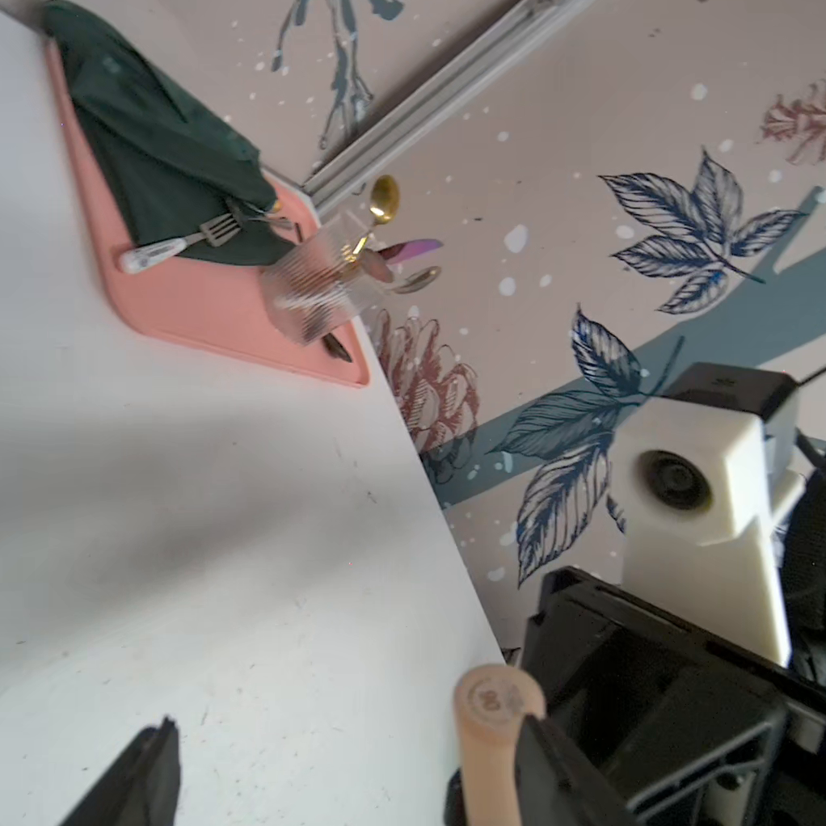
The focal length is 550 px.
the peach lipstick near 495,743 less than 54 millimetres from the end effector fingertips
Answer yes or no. Yes
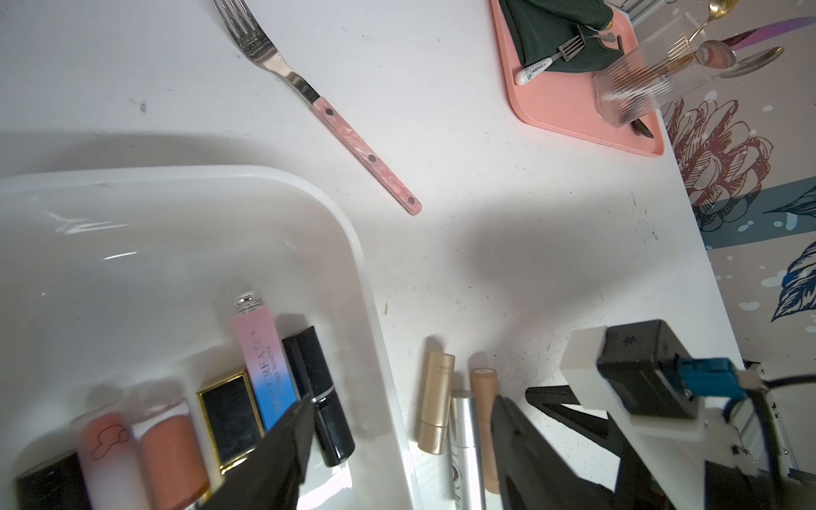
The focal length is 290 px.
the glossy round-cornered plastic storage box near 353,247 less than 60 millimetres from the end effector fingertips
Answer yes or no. No
